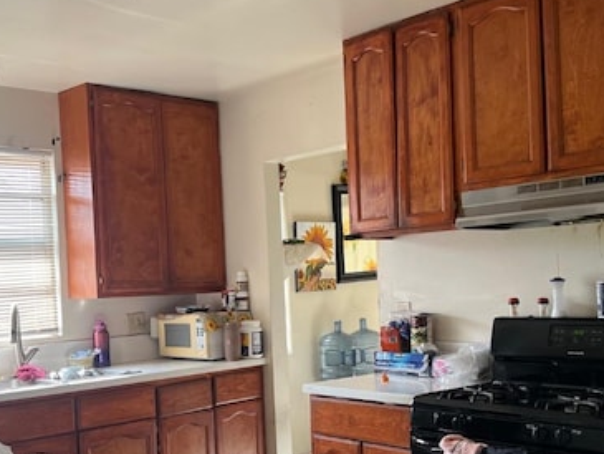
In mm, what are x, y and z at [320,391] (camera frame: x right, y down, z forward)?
(75, 676, 3223)

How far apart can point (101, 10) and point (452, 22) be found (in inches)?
52.8

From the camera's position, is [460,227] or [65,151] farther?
[65,151]

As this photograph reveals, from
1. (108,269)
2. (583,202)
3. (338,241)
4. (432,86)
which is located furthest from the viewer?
(338,241)

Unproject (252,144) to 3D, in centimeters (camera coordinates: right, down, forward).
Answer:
(-28, -45, 444)

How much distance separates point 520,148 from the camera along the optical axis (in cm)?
296

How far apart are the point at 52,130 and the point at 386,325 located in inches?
81.3

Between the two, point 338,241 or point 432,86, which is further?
point 338,241

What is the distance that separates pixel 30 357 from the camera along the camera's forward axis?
3.86 m

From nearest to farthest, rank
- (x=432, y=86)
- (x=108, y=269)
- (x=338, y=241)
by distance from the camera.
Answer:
1. (x=432, y=86)
2. (x=108, y=269)
3. (x=338, y=241)

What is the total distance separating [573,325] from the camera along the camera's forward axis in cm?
300

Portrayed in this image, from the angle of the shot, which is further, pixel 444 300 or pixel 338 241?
pixel 338 241

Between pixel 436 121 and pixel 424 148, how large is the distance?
114mm

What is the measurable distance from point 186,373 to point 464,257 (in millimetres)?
1510

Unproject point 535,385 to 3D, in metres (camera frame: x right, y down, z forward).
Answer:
(0.88, 0.60, 2.98)

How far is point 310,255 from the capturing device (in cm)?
533

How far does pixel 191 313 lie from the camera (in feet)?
14.1

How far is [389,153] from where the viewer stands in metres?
3.38

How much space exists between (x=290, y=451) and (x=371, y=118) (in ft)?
6.52

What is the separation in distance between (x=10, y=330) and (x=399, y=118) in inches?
86.5

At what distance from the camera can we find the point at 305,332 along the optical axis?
5313 mm

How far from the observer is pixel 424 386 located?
313 cm

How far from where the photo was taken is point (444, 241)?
3523 millimetres
